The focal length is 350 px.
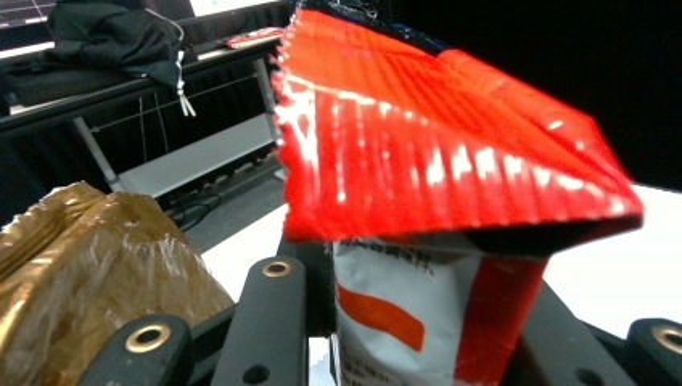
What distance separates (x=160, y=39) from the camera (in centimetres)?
91.6

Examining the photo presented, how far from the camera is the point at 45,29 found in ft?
3.542

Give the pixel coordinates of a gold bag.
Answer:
(89,282)

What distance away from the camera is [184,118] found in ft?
5.306

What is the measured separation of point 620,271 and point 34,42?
4.957 ft

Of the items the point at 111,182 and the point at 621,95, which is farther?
the point at 111,182

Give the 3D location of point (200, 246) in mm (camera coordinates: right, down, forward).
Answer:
(-620, 236, 1534)

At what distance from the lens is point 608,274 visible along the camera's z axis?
247mm

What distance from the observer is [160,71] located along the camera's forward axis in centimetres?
85.9

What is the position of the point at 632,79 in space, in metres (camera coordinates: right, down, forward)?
(0.660, -0.257, 0.783)

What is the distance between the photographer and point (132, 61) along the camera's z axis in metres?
0.863

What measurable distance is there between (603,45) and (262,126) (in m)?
1.354

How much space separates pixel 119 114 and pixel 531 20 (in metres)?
1.501

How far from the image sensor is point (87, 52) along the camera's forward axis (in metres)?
0.844

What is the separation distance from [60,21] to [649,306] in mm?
1284

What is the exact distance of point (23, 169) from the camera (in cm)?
96.7

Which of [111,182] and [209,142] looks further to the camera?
[209,142]

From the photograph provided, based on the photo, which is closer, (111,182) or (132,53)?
(132,53)
